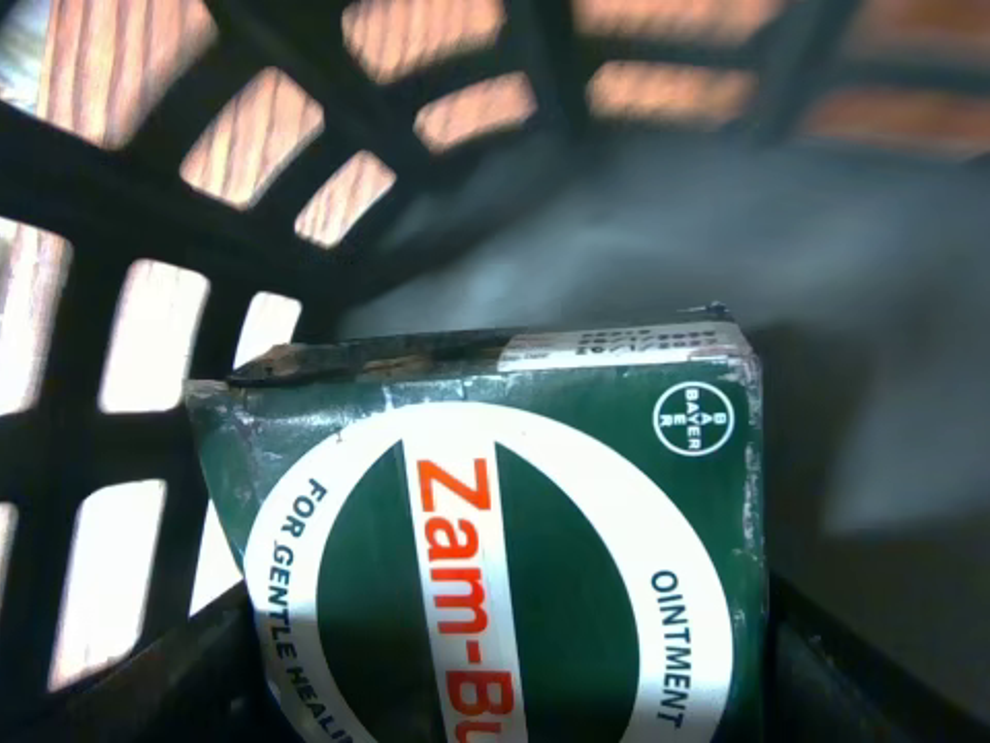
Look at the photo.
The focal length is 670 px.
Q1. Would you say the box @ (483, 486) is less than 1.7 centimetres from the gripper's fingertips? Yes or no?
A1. No.

